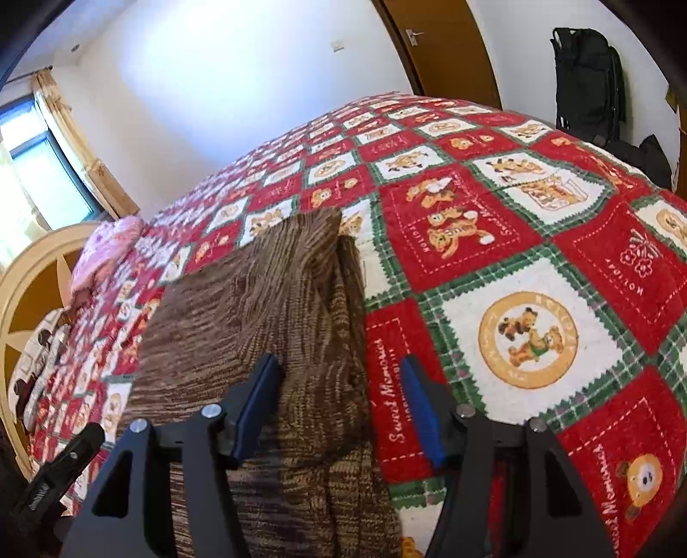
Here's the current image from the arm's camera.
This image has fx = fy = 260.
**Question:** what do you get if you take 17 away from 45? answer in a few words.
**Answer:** you get 28

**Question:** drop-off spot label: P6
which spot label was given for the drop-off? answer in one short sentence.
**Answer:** the drop-off spot is labelled P6.

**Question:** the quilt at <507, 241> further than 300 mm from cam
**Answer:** nope

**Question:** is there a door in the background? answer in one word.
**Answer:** yes

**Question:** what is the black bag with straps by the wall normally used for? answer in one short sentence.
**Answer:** it's normally used for carrying things around on your back.

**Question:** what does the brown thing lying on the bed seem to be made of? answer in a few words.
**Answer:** soft knitted fabric

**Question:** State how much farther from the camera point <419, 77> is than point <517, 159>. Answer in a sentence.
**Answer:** How much farther point <419, 77> is than point <517, 159> from the camera: 1271 mm.

